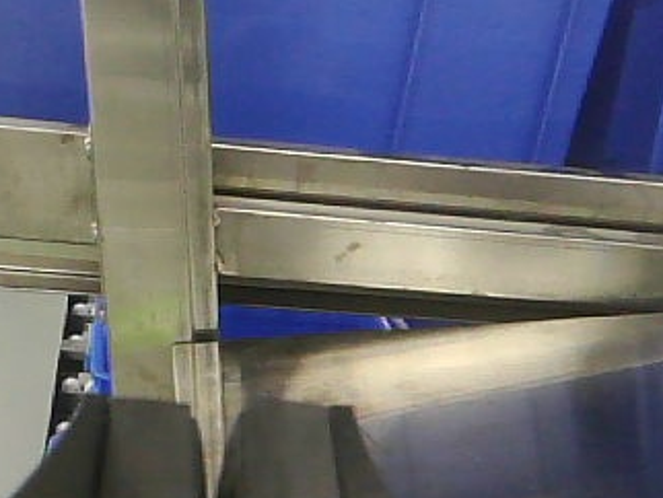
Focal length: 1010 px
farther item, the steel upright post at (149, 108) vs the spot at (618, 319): the spot at (618, 319)
